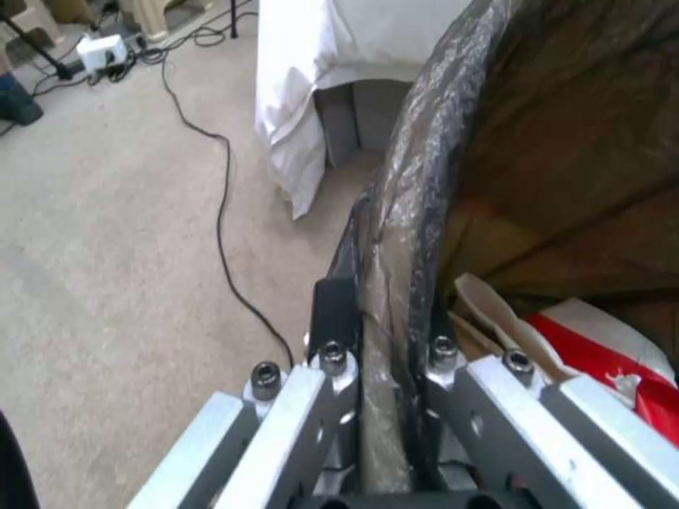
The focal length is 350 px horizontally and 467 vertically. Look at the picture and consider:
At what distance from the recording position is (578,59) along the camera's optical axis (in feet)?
0.48

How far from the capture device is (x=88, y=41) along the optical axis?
1.36m

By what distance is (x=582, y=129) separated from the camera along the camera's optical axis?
0.17 meters

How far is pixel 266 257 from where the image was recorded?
0.76 m

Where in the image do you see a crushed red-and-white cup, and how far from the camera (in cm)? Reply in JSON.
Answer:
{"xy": [602, 347], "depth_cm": 20.8}

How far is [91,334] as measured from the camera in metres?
0.71

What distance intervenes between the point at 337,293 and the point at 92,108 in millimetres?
1533

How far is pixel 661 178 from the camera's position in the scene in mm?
177

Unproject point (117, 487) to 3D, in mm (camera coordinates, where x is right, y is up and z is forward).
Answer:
(-349, -273, 543)

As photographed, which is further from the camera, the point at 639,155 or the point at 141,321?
the point at 141,321

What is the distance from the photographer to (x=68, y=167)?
1074 millimetres

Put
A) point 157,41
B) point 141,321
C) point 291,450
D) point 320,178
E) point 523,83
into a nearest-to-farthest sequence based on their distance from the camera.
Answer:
point 291,450
point 523,83
point 141,321
point 320,178
point 157,41

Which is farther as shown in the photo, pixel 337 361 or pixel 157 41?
pixel 157 41

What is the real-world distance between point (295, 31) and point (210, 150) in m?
0.53

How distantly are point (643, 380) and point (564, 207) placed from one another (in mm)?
83

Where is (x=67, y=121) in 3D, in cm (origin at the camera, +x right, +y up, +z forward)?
(-98.6, 37.0, 124.7)

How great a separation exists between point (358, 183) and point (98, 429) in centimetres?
63.8

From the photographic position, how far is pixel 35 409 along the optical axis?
0.64 meters
